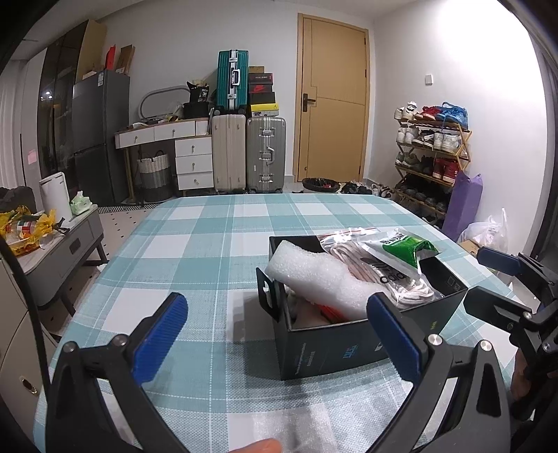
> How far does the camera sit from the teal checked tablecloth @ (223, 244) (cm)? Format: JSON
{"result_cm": 34}
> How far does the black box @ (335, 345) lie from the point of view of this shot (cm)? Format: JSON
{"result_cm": 13}
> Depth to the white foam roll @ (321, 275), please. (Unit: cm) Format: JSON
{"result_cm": 13}
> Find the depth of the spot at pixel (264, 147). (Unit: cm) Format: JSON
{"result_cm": 177}
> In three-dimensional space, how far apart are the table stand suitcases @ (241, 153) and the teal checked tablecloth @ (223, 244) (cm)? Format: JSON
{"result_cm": 162}
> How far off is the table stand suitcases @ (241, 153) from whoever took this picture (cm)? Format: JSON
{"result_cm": 178}
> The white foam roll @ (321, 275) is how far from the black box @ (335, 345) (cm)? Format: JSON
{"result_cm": 5}
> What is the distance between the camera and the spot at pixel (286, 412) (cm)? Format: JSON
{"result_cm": 12}
